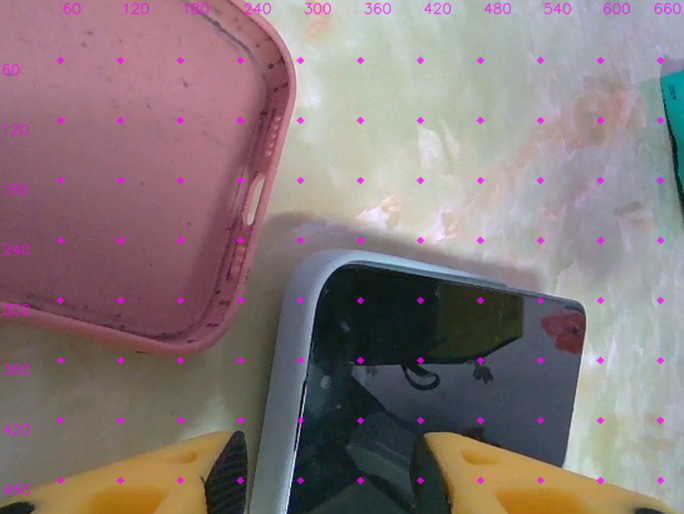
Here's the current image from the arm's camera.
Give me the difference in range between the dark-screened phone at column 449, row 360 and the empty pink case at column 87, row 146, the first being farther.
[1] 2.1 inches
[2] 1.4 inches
[1]
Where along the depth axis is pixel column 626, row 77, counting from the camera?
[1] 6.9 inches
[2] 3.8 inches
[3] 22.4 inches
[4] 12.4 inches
[4]
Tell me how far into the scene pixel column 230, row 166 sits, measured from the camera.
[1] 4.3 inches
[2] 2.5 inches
[1]
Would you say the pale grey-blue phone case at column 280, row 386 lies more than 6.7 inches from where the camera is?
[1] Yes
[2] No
[2]
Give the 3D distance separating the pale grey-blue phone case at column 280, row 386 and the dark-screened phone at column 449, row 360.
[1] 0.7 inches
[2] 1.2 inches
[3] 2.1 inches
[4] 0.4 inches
[3]
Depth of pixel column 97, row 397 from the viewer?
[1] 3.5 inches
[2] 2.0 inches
[1]
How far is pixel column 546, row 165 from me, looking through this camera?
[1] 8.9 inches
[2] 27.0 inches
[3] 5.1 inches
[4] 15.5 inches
[1]
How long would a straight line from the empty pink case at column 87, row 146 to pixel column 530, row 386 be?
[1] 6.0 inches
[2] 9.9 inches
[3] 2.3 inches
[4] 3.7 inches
[1]
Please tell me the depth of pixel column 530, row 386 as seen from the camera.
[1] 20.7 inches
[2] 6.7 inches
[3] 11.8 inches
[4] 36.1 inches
[2]
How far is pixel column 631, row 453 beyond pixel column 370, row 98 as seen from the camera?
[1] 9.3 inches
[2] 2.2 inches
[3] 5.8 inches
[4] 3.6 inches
[3]
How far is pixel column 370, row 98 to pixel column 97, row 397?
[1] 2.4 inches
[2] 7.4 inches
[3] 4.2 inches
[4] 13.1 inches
[3]
